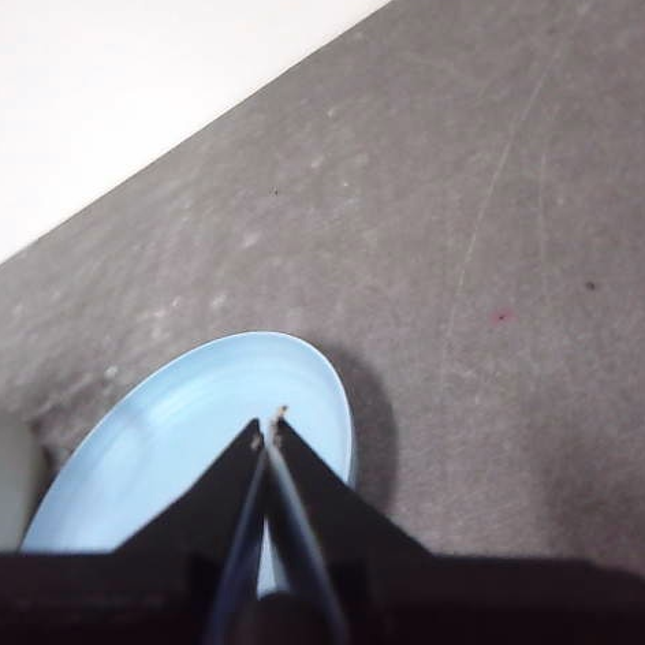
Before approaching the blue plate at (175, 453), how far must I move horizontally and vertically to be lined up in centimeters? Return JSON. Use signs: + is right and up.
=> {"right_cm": -5.1, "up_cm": -12.5}
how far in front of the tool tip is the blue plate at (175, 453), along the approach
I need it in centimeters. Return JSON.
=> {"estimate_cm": 17.9}
